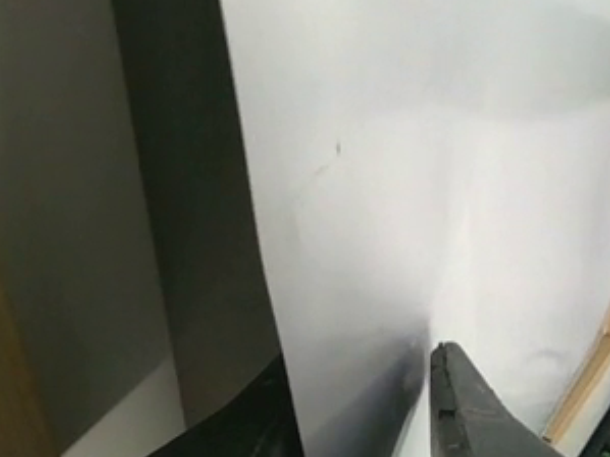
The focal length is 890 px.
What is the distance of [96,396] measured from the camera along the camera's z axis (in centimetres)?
14.4

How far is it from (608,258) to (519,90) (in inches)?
7.66

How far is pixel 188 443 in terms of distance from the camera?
3.85 inches

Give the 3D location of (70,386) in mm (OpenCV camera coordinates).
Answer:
(-35, 24, 138)

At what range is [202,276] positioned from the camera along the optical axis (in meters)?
0.147

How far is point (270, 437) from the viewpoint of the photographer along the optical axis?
3.86 inches

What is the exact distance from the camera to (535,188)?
24.4cm

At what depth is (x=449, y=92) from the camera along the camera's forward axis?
17.4 centimetres

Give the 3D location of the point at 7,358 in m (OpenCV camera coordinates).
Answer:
(-0.035, 0.015, 0.108)

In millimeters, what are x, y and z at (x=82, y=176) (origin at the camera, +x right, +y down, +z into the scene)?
(-30, -7, 125)

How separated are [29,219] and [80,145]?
0.012 metres

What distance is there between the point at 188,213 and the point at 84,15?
0.117 ft

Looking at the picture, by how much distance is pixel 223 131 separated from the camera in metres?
0.131

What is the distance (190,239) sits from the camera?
0.465 ft

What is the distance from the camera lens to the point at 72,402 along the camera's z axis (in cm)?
13.9
